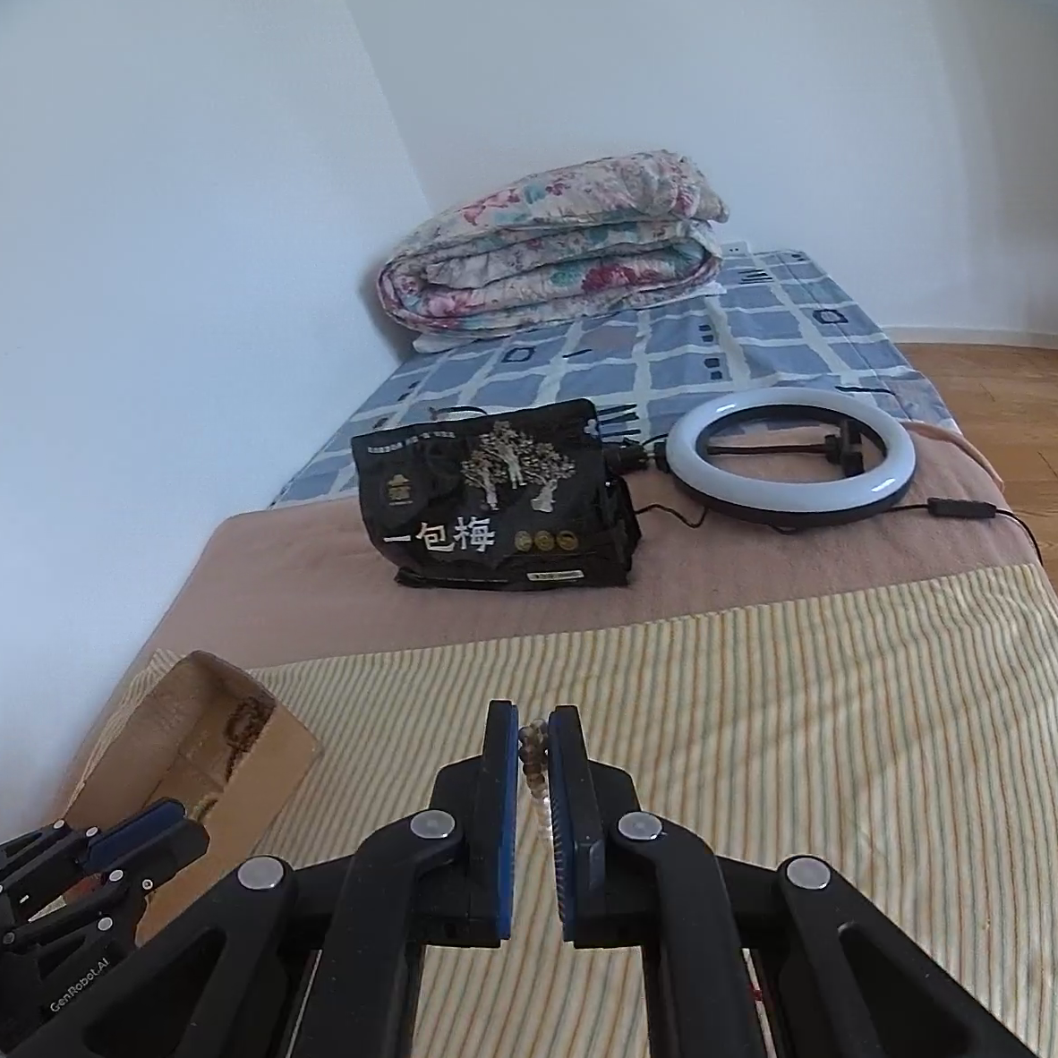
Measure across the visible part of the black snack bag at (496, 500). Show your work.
Physical span ≈ 14.9 cm
Edge pixels: (484, 416), (510, 589)
Span in the image = √((510 − 484)² + (589 − 416)²) = 175 px
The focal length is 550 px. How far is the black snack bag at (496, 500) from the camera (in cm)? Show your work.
Depth = focal length × physical span ÷ span in the image = 550 × 14.9 ÷ 175 = 46.8 cm
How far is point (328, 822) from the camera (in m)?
0.349
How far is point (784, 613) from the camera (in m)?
0.365
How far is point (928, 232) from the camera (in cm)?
101.6
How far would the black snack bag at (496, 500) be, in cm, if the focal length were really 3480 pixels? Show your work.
Depth = focal length × physical span ÷ span in the image = 3480 × 14.9 ÷ 175 = 296.3 cm
